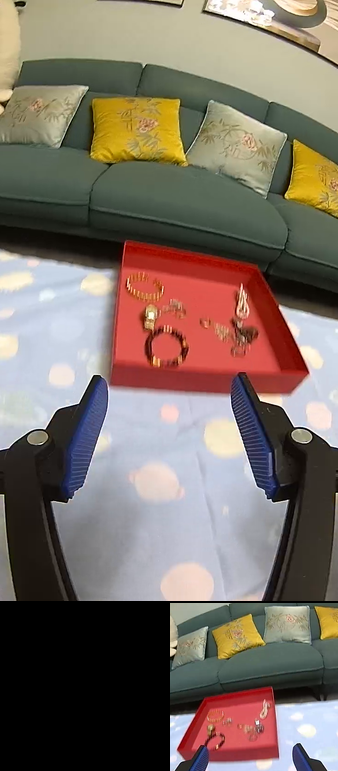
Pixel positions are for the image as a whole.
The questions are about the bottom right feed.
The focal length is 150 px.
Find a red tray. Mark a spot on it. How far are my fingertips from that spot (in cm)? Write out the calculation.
Where the fingertips would meet: at (251, 747), depth: about 12.9 cm
Red tray: at (191, 738), depth: about 39.8 cm
Forward = object depth - fingertip depth = 39.8 - 12.9 = 26.9 cm
Right of the fingertips: about -16.7 cm
Down from the fingertips: about 5.6 cm
Straight-line distance = sqrt(forward^2 + right^2 + down^2) = sqrt(26.9^2 + (-16.7)^2 + 5.6^2) = 32.2 cm
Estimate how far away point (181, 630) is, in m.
1.544
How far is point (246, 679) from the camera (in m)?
0.964
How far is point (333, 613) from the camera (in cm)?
100.0
